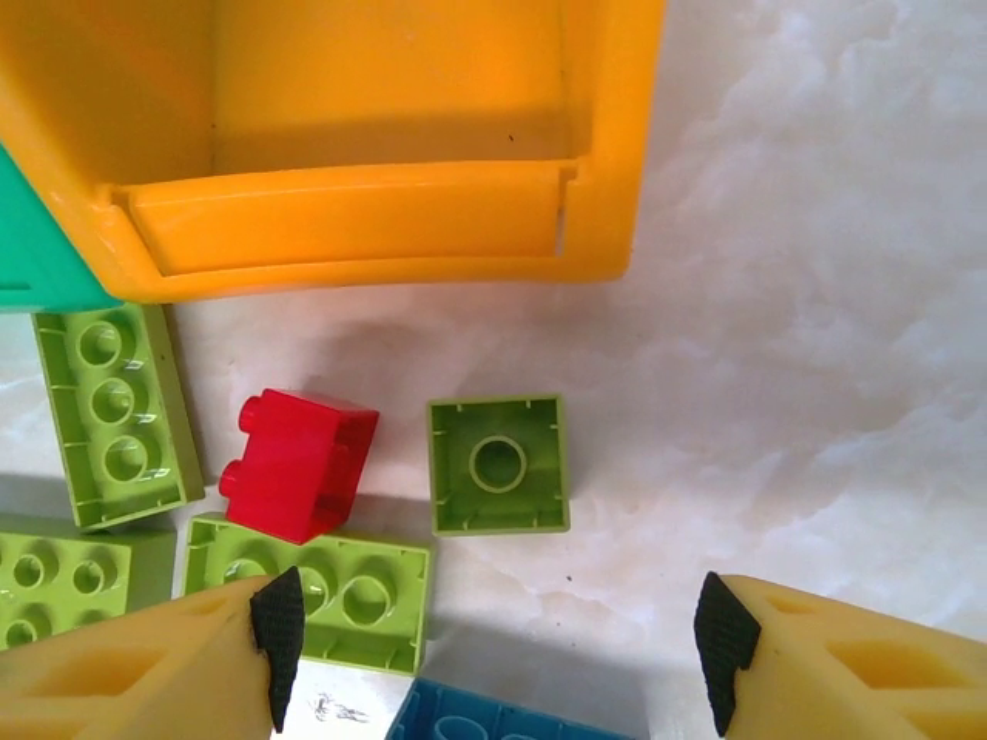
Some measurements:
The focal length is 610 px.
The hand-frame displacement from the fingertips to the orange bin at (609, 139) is 2.1 centimeters right, 6.3 centimeters up and 5.2 centimeters forward.
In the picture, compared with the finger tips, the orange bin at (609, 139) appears higher.
